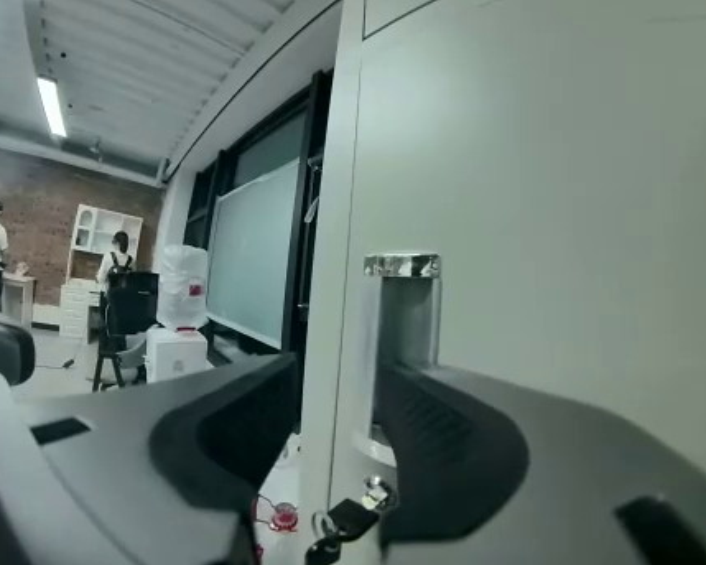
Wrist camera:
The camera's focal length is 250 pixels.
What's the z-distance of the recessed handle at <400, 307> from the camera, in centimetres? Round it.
12

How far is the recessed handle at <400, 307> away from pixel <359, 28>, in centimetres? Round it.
23

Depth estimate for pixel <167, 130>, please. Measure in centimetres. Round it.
234

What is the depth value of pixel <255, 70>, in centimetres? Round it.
132

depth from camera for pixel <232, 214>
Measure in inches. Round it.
85

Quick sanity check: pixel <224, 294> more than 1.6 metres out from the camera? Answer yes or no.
Yes.

